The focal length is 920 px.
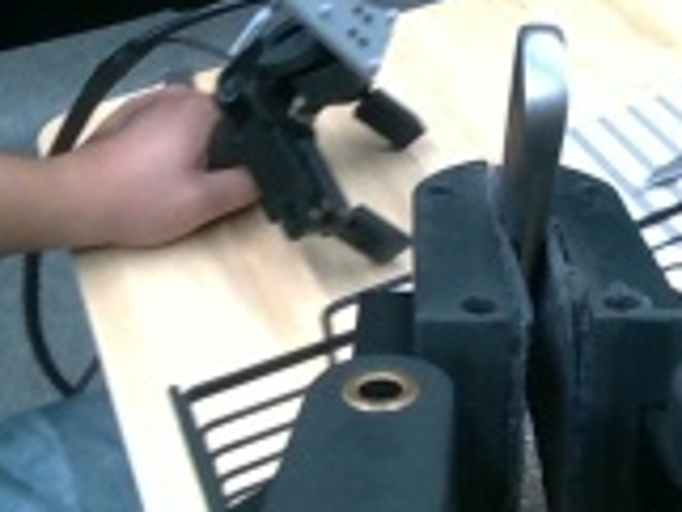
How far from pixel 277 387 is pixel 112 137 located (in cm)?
16.8

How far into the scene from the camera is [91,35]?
5.533 feet

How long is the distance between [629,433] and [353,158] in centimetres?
49.3

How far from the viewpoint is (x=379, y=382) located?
0.071m

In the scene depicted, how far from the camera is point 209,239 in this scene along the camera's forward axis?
20.64 inches

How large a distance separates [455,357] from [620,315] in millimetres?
14

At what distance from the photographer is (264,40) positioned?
455 mm

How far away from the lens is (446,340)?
77 millimetres

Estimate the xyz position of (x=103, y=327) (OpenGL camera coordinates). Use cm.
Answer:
(-12.0, -3.6, -48.9)

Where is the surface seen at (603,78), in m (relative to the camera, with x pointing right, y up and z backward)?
(0.175, 0.118, -0.591)

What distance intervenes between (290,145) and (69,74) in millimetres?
1286

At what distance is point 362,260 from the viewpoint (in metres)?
0.501

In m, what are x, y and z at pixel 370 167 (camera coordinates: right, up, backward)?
(0.019, 0.054, -0.557)

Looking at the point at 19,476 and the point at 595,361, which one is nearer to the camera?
the point at 595,361

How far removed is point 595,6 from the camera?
2.125 ft

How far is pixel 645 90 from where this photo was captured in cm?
57.8

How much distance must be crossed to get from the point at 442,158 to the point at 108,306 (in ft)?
0.685

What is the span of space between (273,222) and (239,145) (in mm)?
46

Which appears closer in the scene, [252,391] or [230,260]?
[252,391]

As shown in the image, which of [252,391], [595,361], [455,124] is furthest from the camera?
[455,124]

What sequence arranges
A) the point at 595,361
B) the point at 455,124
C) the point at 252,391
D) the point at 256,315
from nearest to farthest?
the point at 595,361, the point at 252,391, the point at 256,315, the point at 455,124

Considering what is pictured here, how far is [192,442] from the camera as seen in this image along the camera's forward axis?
0.291 m

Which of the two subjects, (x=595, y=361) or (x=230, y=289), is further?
(x=230, y=289)
